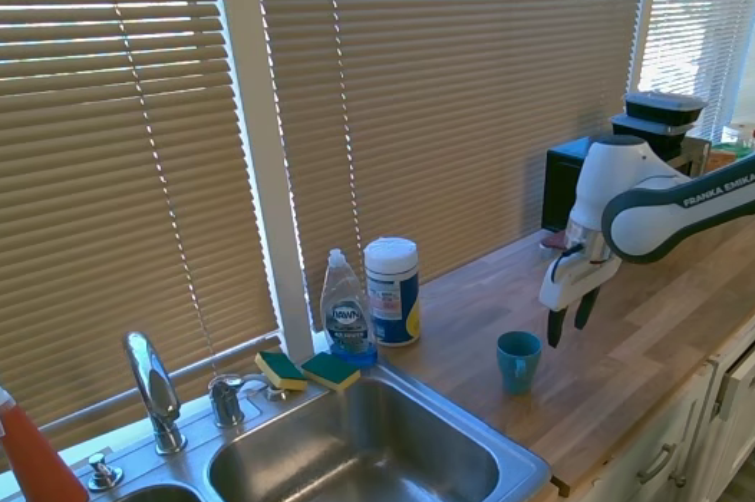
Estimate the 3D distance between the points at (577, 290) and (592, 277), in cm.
4.1
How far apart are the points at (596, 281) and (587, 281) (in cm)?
3.4
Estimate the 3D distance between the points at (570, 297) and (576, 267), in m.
0.06
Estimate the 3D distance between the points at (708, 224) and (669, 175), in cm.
12.8
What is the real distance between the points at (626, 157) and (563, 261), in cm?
17.0
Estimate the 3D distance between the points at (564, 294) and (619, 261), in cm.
16.7
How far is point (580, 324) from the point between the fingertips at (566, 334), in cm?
4.0
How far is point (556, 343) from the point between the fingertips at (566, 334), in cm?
5.0
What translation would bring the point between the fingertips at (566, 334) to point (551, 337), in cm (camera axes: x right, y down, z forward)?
-3.3, 0.3, -4.1
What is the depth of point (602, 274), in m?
0.96
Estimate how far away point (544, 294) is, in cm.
88.6
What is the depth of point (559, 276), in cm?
86.3
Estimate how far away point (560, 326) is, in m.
0.95
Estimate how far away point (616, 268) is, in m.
0.99
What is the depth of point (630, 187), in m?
0.82
